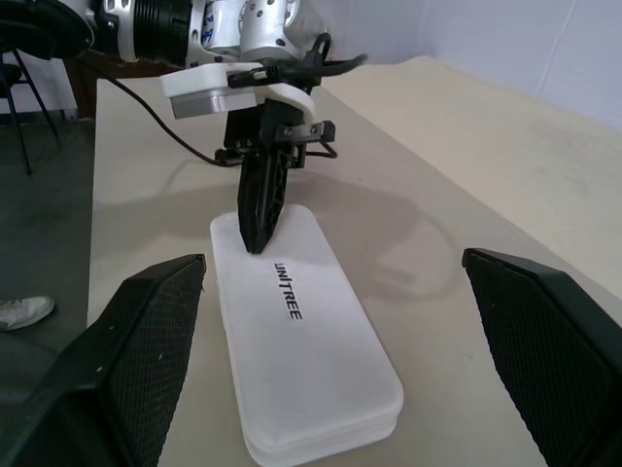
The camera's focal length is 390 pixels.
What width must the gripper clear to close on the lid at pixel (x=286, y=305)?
About 3.4 in.
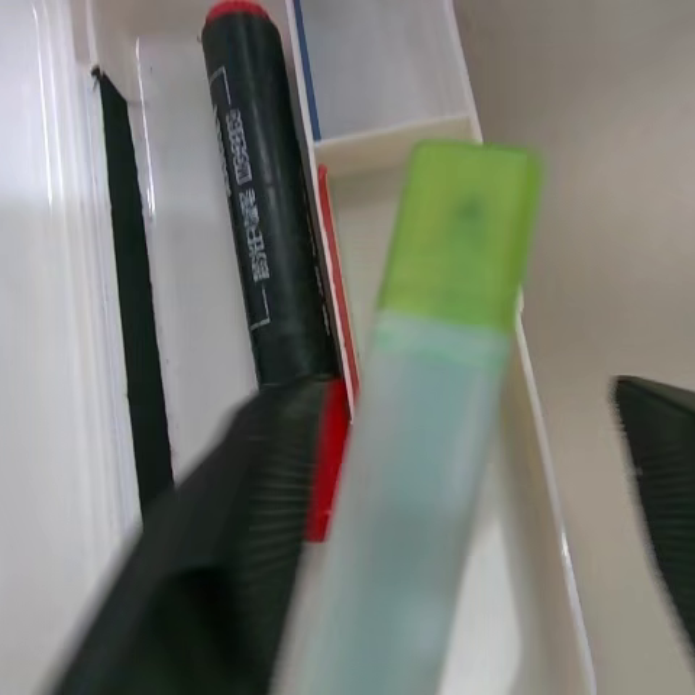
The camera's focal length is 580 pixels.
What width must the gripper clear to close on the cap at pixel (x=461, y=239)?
About 1.0 in.
